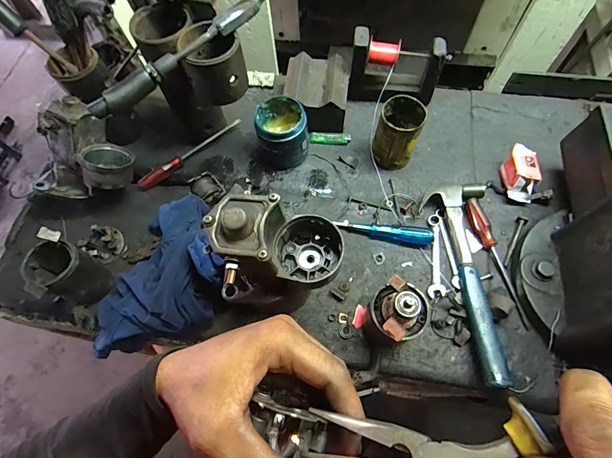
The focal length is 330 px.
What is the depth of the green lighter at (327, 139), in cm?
67.0
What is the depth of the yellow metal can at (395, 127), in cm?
60.3
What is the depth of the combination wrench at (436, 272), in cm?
56.4
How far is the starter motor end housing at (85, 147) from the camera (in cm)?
55.7
